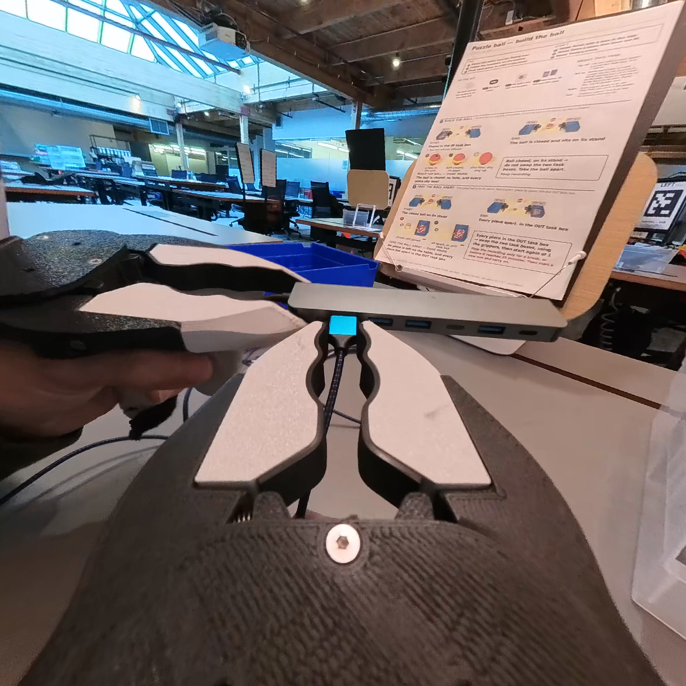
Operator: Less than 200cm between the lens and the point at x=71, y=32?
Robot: no
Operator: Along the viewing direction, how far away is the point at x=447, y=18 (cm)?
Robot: About 436.5cm from the camera.
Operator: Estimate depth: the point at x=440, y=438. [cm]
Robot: Roughly 7.3cm from the viewpoint.
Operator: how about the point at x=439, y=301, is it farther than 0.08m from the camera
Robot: yes
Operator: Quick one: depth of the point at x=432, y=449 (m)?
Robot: 0.071m from the camera.
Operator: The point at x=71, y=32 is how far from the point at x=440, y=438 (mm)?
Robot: They're about 8042mm apart.
